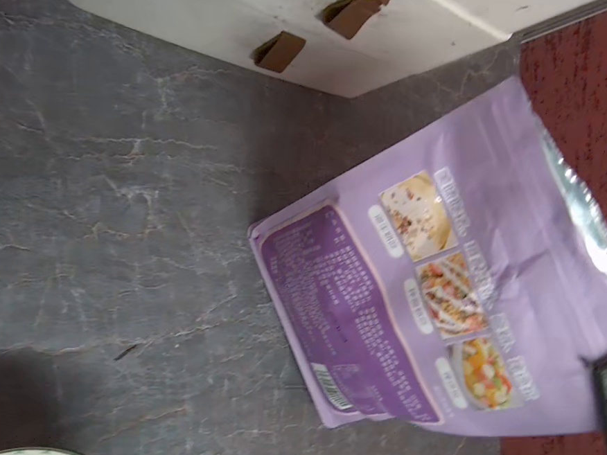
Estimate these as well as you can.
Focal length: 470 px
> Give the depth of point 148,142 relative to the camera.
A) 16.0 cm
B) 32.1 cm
B
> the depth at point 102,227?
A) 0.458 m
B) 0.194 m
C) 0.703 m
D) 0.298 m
D
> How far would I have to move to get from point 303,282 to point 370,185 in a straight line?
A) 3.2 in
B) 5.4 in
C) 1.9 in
A
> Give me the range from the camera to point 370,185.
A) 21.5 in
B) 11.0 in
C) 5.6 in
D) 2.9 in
B
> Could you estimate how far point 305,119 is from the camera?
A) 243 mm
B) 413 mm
B
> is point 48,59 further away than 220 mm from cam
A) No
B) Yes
B
